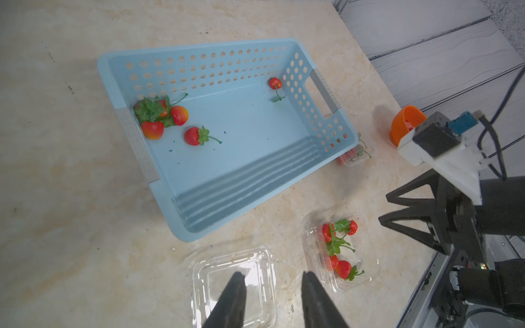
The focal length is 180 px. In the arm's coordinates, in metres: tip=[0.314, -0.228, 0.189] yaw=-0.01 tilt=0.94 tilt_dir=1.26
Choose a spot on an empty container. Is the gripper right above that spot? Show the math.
Empty container: at (254, 290)
Spot straight below the gripper: (217, 262)
Error right in the image ≈ 0.051 m
Error up in the image ≈ -0.032 m
Image right, in the arm's axes = (cos(yaw), sin(yaw)) = (cos(-0.01), sin(-0.01)) = (1.000, -0.010)
Image up, in the arm's axes = (-sin(yaw), cos(yaw)) = (0.010, 1.000)
Move = error right * image right + error up * image up = 0.051 * (1.000, -0.010) + (-0.032) * (0.010, 1.000) = (0.051, -0.033) m
Goal = tip + move = (0.314, -0.228) + (0.051, -0.033) = (0.365, -0.261) m
Distance to move = sqrt(0.051^2 + (-0.033)^2) = 0.061 m
Lined up (within 0.02 m)? 0.061 >= 0.02, so no
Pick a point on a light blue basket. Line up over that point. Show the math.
Light blue basket: at (227, 48)
Spot straight below the gripper: (217, 262)
Error right in the image ≈ -0.026 m (measured parallel to the ground, though from here the point appears right of the landing spot)
Error up in the image ≈ 0.259 m
Image right, in the arm's axes = (cos(yaw), sin(yaw)) = (cos(-0.01), sin(-0.01)) = (1.000, -0.010)
Image up, in the arm's axes = (-sin(yaw), cos(yaw)) = (0.010, 1.000)
Move = error right * image right + error up * image up = -0.026 * (1.000, -0.010) + 0.259 * (0.010, 1.000) = (-0.023, 0.259) m
Goal = tip + move = (0.314, -0.228) + (-0.023, 0.259) = (0.291, 0.031) m
Distance to move = sqrt((-0.023)^2 + 0.259^2) = 0.260 m
Lined up before the move (within 0.02 m)? 0.260 >= 0.02, so no
